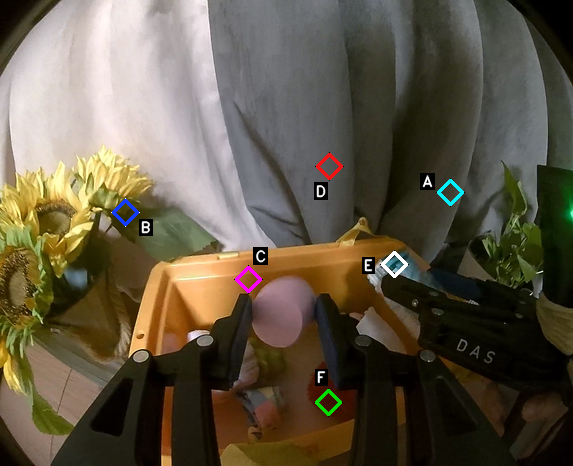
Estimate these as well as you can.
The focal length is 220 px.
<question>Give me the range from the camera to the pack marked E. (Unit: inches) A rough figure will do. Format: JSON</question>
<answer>{"value_in": 7}</answer>
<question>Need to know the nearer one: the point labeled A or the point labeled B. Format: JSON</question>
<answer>{"value": "point labeled B"}</answer>
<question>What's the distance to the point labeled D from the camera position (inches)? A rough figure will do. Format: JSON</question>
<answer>{"value_in": 9}</answer>
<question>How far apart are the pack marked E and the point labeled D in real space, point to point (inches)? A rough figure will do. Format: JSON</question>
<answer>{"value_in": 5}</answer>
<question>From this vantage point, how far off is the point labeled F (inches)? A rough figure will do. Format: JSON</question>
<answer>{"value_in": 7}</answer>
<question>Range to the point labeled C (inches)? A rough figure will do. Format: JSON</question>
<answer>{"value_in": 9}</answer>
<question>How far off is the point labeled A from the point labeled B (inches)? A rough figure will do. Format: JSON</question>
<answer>{"value_in": 15}</answer>
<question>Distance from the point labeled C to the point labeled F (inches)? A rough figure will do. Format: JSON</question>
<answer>{"value_in": 6}</answer>
